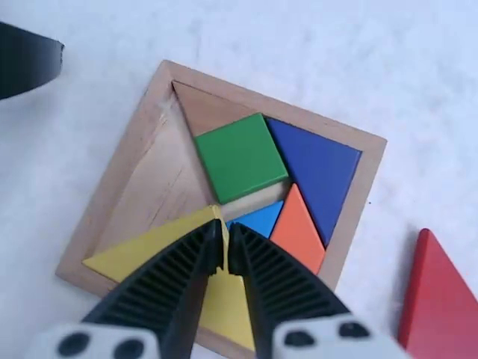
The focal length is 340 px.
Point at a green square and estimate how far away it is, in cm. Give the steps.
Pixel: (240, 155)
Edges: (206, 172), (274, 143)
Size in pixels = √((274 - 206)² + (172 - 143)²) = 74 px
Real size ≈ 3.5 cm
Distance from the camera = focal length × real size / size in pixels = 340 × 3.5 / 74 = 16.1 cm
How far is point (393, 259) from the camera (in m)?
0.157
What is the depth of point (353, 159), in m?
0.158
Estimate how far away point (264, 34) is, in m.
0.187
